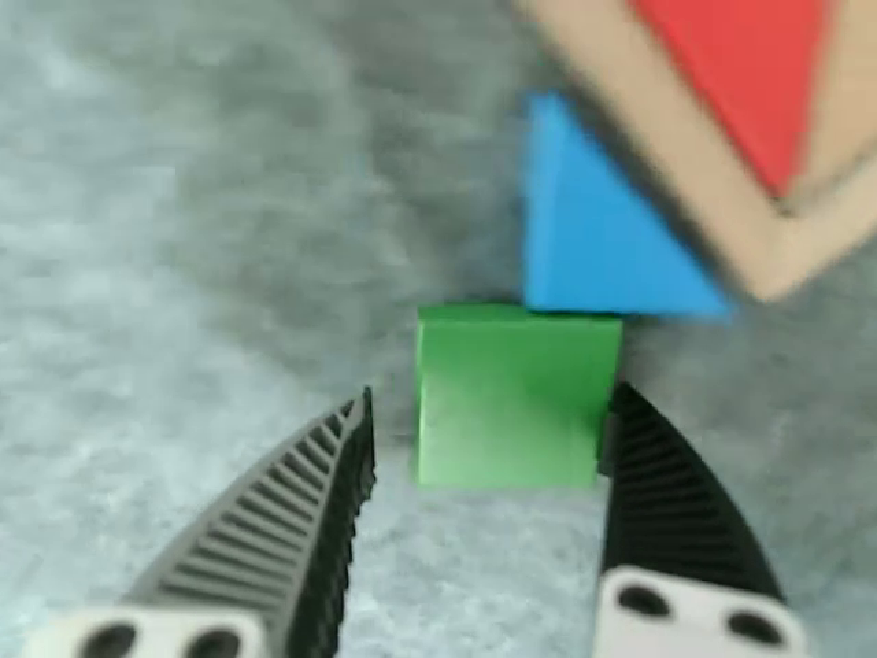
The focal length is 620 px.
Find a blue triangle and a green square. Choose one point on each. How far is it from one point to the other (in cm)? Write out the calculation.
Blue triangle: at (604, 254), depth ≈ 9.9 cm
Green square: at (515, 383), depth ≈ 11.1 cm
Gap across the image ≈ 2.5 cm
Depth gap = 11.1 − 9.9 = 1.2 cm
Straight-line distance = √(gap across the image² + depth gap²) = √(2.5² + 1.2²) = 2.8 cm
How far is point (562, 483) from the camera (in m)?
0.12
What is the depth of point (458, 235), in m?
0.11
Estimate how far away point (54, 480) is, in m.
0.13
